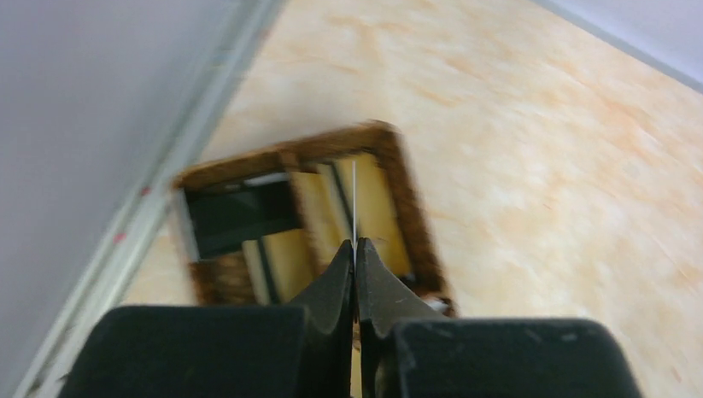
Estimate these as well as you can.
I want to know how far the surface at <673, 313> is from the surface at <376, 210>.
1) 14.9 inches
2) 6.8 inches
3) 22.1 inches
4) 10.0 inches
1
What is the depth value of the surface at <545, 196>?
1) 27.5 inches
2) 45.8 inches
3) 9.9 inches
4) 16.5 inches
4
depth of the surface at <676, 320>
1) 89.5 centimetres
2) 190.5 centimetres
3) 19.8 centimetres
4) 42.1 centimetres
4
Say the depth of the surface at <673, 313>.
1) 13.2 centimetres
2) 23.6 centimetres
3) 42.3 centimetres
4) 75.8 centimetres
3
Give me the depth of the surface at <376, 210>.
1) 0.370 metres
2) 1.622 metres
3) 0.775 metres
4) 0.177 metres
1
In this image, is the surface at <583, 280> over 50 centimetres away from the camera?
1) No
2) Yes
1
